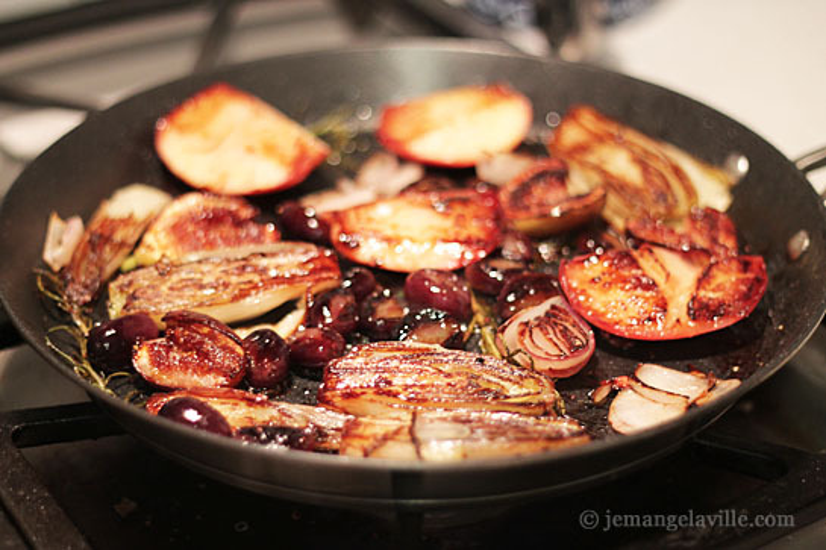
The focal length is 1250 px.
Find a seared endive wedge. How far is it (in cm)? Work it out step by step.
Location: (458, 435)
Endpoints: (343, 438), (582, 432)
Apparent span = √((582 − 343)² + (438 − 432)²) = 239 px
Real span ≈ 7.4 cm
Distance from the camera = focal length × real span ÷ apparent span = 1250 × 7.4 ÷ 239 = 38.7 cm
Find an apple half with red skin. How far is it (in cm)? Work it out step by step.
Location: (663, 291)
Endpoints: (563, 291), (764, 291)
Apparent span = 764 − 563 = 201 px
Real span ≈ 7.5 cm
Distance from the camera = focal length × real span ÷ apparent span = 1250 × 7.5 ÷ 201 = 46.6 cm
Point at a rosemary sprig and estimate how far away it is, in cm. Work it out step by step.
Location: (76, 337)
Endpoints: (35, 270), (128, 400)
Apparent span = √((128 − 35)² + (400 − 270)²) = 160 px
Real span ≈ 5.8 cm
Distance from the camera = focal length × real span ÷ apparent span = 1250 × 5.8 ÷ 160 = 45.3 cm
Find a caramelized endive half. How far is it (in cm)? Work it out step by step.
Location: (431, 382)
Endpoints: (325, 376), (555, 391)
Apparent span = √((555 − 325)² + (391 − 376)²) = 230 px
Real span ≈ 7.7 cm
Distance from the camera = focal length × real span ÷ apparent span = 1250 × 7.7 ÷ 230 = 41.8 cm
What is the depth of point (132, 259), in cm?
49.8
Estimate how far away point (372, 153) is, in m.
0.578
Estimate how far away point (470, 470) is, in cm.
36.1
